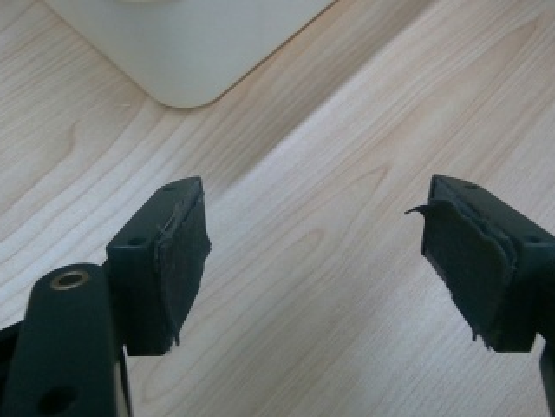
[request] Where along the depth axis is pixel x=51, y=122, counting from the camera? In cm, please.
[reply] 19.9 centimeters
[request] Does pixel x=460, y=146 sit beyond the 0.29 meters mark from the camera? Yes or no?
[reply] No
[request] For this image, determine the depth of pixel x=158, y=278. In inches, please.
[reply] 3.0 inches
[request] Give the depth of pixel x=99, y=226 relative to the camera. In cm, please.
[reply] 17.8 centimeters
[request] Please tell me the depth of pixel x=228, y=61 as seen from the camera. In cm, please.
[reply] 18.0 centimeters
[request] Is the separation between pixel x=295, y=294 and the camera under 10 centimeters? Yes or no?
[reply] No
